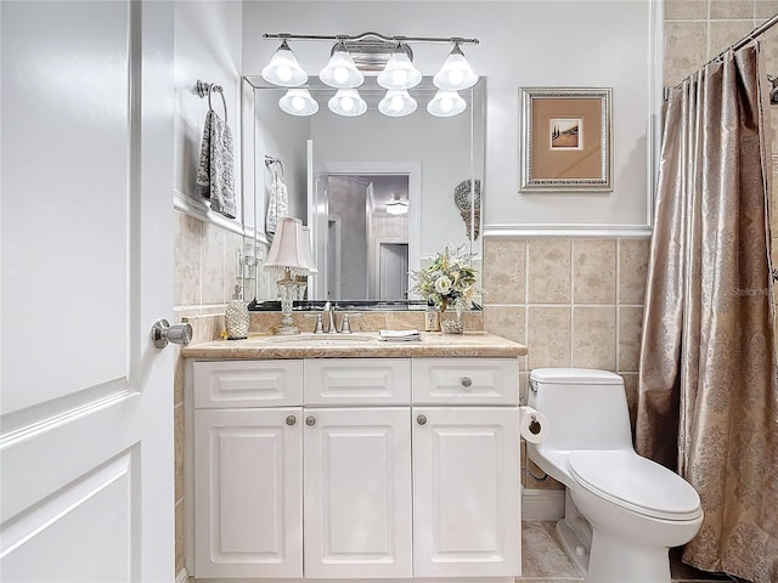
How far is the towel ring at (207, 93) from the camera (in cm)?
158.1
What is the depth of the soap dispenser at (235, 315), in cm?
170.8
